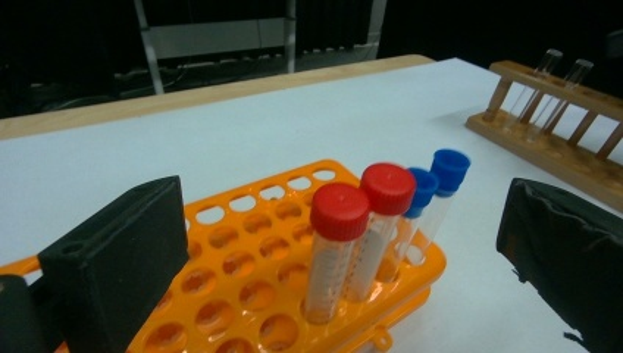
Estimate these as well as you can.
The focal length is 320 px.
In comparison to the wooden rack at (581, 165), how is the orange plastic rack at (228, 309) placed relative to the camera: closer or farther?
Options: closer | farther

closer

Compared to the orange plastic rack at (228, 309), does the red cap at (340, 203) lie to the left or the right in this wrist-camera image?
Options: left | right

right

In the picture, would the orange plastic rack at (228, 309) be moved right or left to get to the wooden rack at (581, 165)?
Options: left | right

right

